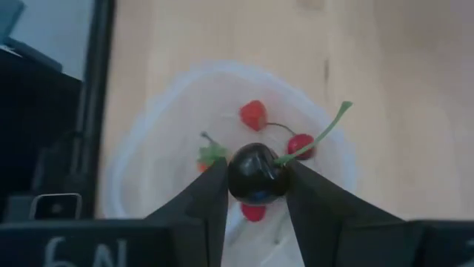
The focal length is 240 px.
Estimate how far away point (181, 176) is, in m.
0.234
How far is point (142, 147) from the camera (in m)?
0.245
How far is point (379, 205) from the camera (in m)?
0.210
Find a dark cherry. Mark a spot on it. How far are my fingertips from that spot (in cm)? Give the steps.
Where the fingertips would meet: pixel (261, 175), depth: about 10.9 cm
Dark cherry: pixel (259, 181), depth: about 9.9 cm
Forward = object depth - fingertip depth = 9.9 - 10.9 = -1.0 cm
Right of the fingertips: about -0.2 cm
Down from the fingertips: about 0.1 cm
Distance = sqrt(forward^2 + right^2 + down^2) = sqrt((-1.0)^2 + (-0.2)^2 + 0.1^2) = 1.0 cm
